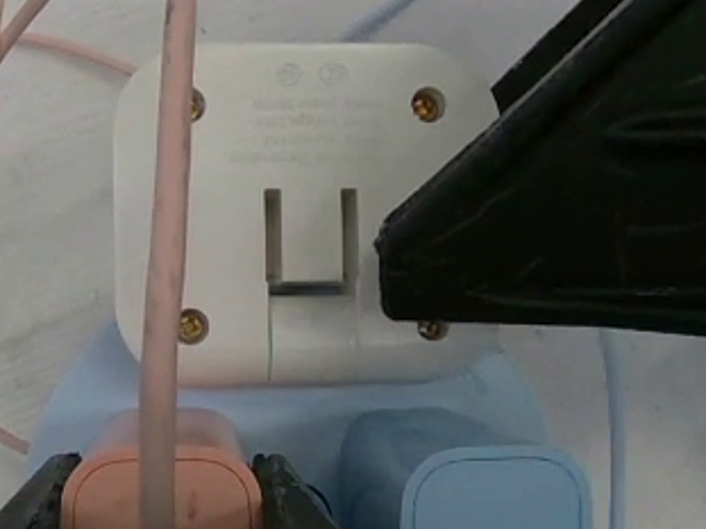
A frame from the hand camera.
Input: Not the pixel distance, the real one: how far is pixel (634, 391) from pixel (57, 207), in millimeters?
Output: About 181 mm
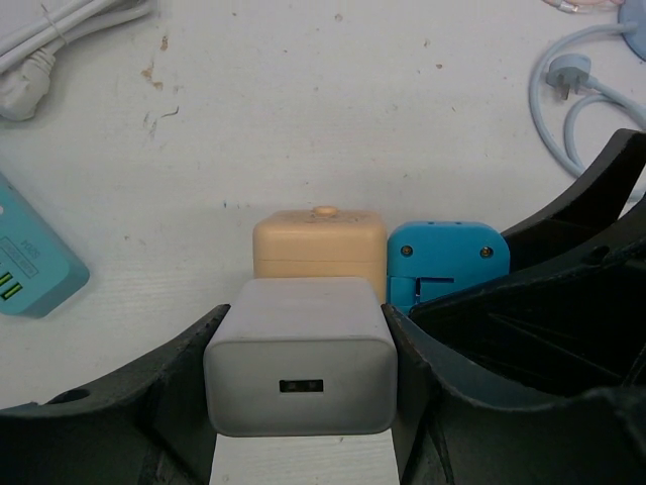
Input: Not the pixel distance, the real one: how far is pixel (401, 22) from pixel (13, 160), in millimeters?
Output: About 360 mm
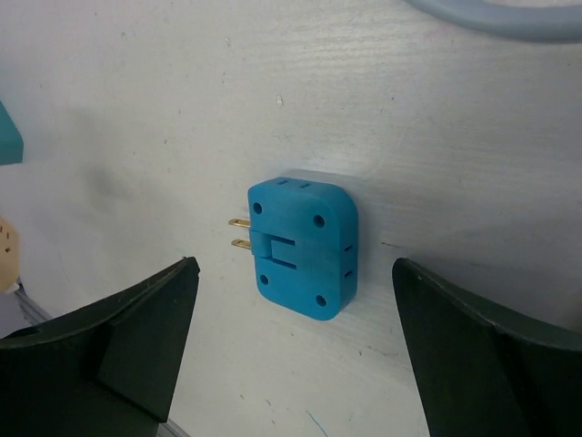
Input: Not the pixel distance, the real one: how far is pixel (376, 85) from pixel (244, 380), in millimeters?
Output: About 225 mm
